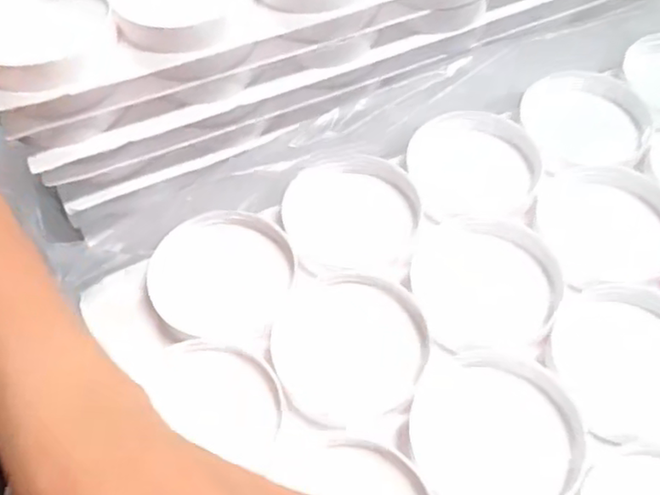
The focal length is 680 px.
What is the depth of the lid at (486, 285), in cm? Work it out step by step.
Edge pixels: (410, 285), (563, 285)
Real span ≈ 8.1 cm
Span in the image = 563 - 410 = 153 px
Distance from the camera = focal length * real span / span in the image = 680 * 8.1 / 153 = 36.0 cm
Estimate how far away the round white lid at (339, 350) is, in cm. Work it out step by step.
Edge pixels: (269, 350), (429, 350)
Real span ≈ 8.0 cm
Span in the image = 429 - 269 = 160 px
Distance from the camera = focal length * real span / span in the image = 680 * 8.0 / 160 = 34.0 cm
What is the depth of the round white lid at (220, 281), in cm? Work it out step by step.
Edge pixels: (146, 273), (295, 273)
Real span ≈ 7.9 cm
Span in the image = 295 - 146 = 149 px
Distance from the camera = focal length * real span / span in the image = 680 * 7.9 / 149 = 36.1 cm
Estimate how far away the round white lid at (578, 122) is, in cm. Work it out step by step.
Edge pixels: (520, 119), (652, 120)
Real span ≈ 8.1 cm
Span in the image = sqrt((652 - 520)^2 + (120 - 119)^2) = 132 px
Distance from the camera = focal length * real span / span in the image = 680 * 8.1 / 132 = 41.7 cm
